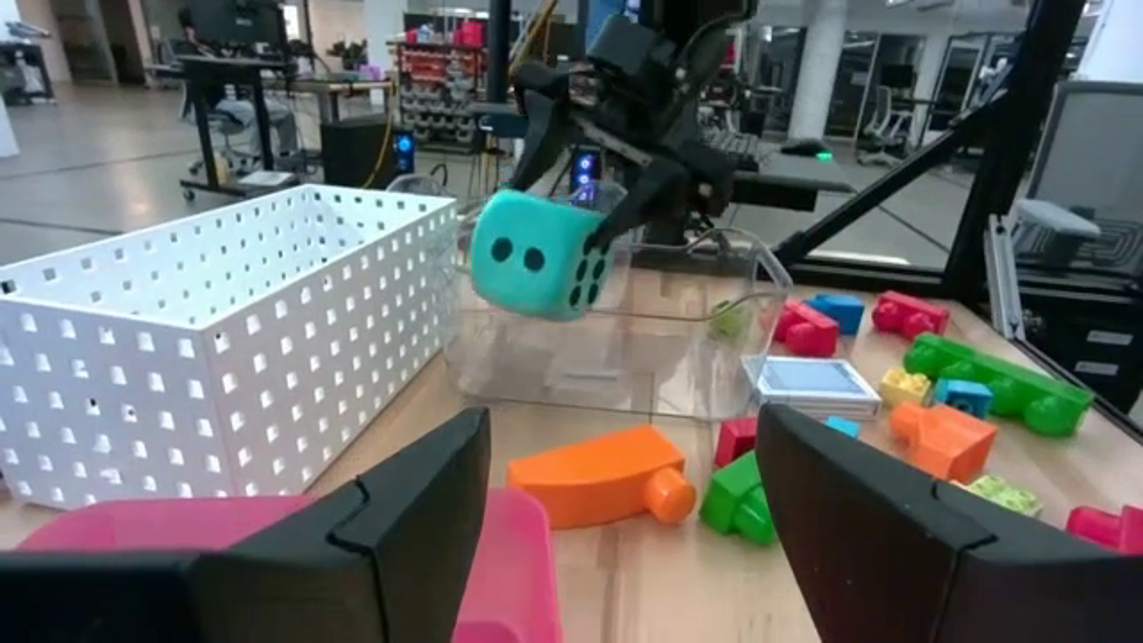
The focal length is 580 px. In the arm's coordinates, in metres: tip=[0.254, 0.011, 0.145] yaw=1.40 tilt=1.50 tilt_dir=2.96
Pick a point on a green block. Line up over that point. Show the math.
Green block: pixel (736, 509)
Spot straight below the gripper: below the picture
Offset right in the picture ≈ 0.085 m
Offset up in the picture ≈ 0.151 m
Picture right, in the arm's axes = (cos(yaw), sin(yaw)) = (cos(1.40), sin(1.40)) = (0.170, 0.985)
Picture up, in the arm's axes = (-sin(yaw), cos(yaw)) = (-0.985, 0.170)
Move = offset right · picture right + offset up · picture up = 0.085 · (0.170, 0.985) + 0.151 · (-0.985, 0.170) = (-0.134, 0.109) m
Goal = tip + move = (0.254, 0.011) + (-0.134, 0.109) = (0.120, 0.120) m
Length of the move = √((-0.134)² + 0.109²) = 0.173 m
Lined up before the move (within 0.02 m)? 0.173 ≥ 0.02, so no
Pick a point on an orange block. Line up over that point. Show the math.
Orange block: pixel (604, 479)
Spot straight below the gripper: below the picture
Offset right in the picture ≈ 0.013 m
Offset up in the picture ≈ 0.159 m
Picture right, in the arm's axes = (cos(yaw), sin(yaw)) = (cos(1.40), sin(1.40)) = (0.170, 0.985)
Picture up, in the arm's axes = (-sin(yaw), cos(yaw)) = (-0.985, 0.170)
Move = offset right · picture right + offset up · picture up = 0.013 · (0.170, 0.985) + 0.159 · (-0.985, 0.170) = (-0.154, 0.040) m
Goal = tip + move = (0.254, 0.011) + (-0.154, 0.040) = (0.100, 0.051) m
Length of the move = √((-0.154)² + 0.040²) = 0.159 m
Lined up before the move (within 0.02 m)? 0.159 ≥ 0.02, so no
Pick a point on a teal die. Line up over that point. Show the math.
Teal die: pixel (538, 270)
Spot straight below the gripper: below the picture
Offset right in the picture ≈ -0.031 m
Offset up in the picture ≈ 0.277 m
Picture right, in the arm's axes = (cos(yaw), sin(yaw)) = (cos(1.40), sin(1.40)) = (0.170, 0.985)
Picture up, in the arm's axes = (-sin(yaw), cos(yaw)) = (-0.985, 0.170)
Move = offset right · picture right + offset up · picture up = -0.031 · (0.170, 0.985) + 0.277 · (-0.985, 0.170) = (-0.278, 0.017) m
Goal = tip + move = (0.254, 0.011) + (-0.278, 0.017) = (-0.024, 0.028) m
Length of the move = √((-0.278)² + 0.017²) = 0.279 m
Lined up before the move (within 0.02 m)? 0.279 ≥ 0.02, so no
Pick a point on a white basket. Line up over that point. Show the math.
White basket: pixel (216, 338)
Spot straight below the gripper: below the picture
Offset right in the picture ≈ -0.164 m
Offset up in the picture ≈ 0.135 m
Picture right, in the arm's axes = (cos(yaw), sin(yaw)) = (cos(1.40), sin(1.40)) = (0.170, 0.985)
Picture up, in the arm's axes = (-sin(yaw), cos(yaw)) = (-0.985, 0.170)
Move = offset right · picture right + offset up · picture up = -0.164 · (0.170, 0.985) + 0.135 · (-0.985, 0.170) = (-0.161, -0.139) m
Goal = tip + move = (0.254, 0.011) + (-0.161, -0.139) = (0.093, -0.128) m
Length of the move = √((-0.161)² + (-0.139)²) = 0.213 m
Lined up before the move (within 0.02 m)? 0.213 ≥ 0.02, so no
